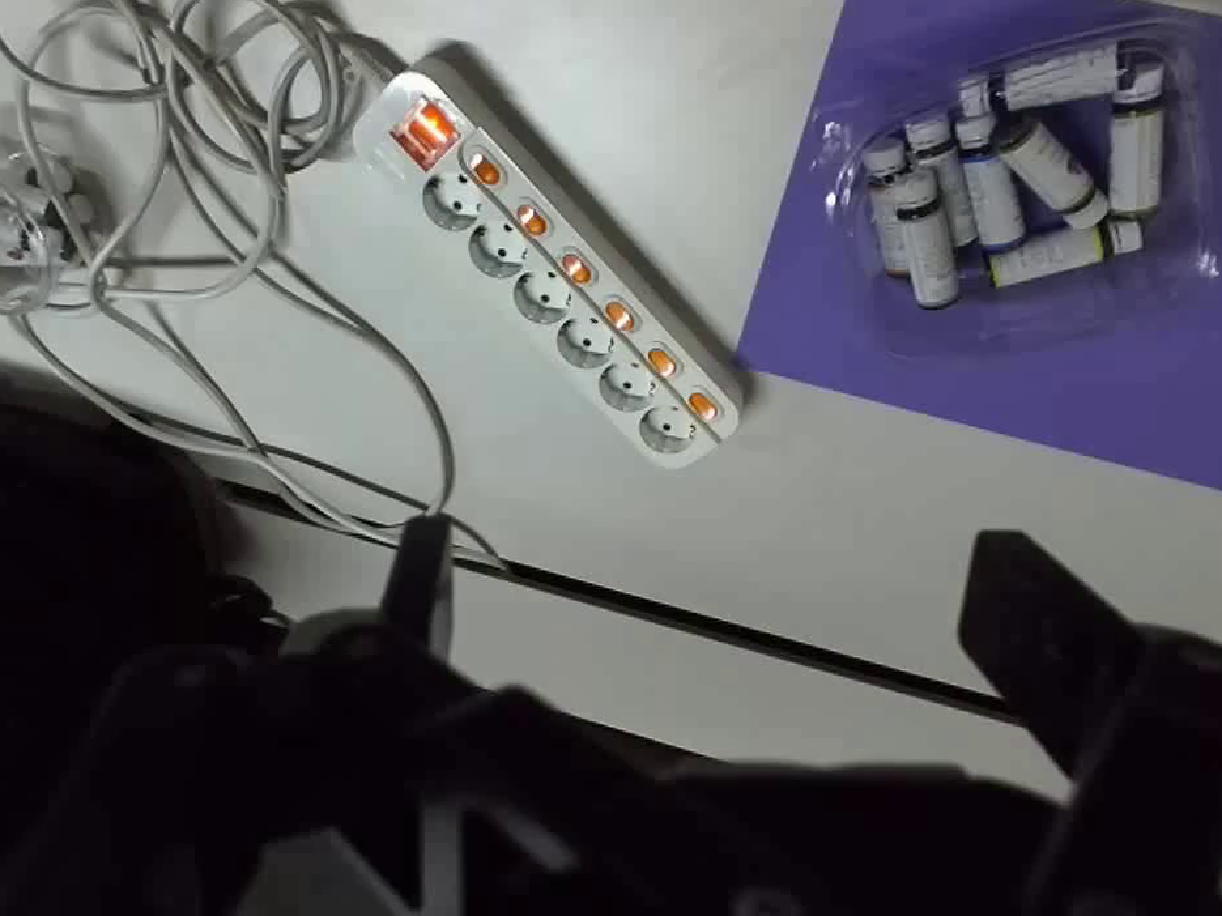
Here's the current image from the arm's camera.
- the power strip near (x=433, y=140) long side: 31.2 cm.
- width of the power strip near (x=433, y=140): 8.5 cm.
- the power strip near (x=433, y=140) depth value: 58.6 cm.
